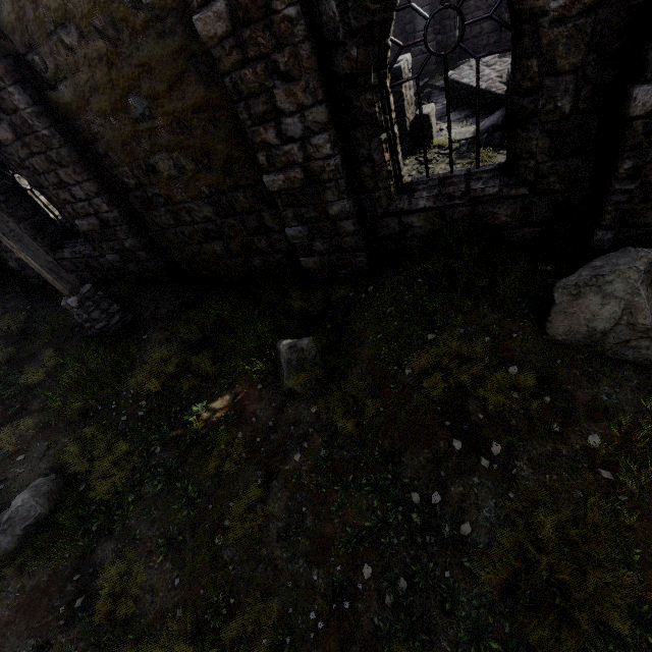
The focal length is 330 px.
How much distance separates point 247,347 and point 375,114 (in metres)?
4.23

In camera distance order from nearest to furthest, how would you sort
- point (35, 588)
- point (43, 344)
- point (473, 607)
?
point (473, 607)
point (35, 588)
point (43, 344)

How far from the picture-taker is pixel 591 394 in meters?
3.48

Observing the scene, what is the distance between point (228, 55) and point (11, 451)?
7775 millimetres

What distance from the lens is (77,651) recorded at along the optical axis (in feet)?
12.3

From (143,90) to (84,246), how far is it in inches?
224

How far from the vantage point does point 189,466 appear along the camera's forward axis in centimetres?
506

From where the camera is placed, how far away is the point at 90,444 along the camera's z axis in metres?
5.79

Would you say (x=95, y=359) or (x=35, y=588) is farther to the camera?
(x=95, y=359)

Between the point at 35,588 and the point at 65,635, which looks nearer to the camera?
the point at 65,635

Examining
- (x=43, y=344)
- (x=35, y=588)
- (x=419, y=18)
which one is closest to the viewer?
(x=35, y=588)

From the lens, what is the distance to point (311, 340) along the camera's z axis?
5707 millimetres

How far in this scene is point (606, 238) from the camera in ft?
14.4

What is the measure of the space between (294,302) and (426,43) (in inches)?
172

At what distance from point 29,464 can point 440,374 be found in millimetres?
7269

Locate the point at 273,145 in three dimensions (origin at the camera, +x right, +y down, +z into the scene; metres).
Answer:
(-0.79, -2.72, 4.90)

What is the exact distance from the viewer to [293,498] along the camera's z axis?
4.33 metres

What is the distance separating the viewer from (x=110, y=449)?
5.61 m

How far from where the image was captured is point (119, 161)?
6387mm

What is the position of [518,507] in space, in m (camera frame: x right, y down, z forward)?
(1.75, 1.65, 2.97)

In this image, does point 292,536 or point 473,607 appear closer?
point 473,607

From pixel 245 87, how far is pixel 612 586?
6.50 m

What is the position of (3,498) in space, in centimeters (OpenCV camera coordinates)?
(-540, 289, 546)
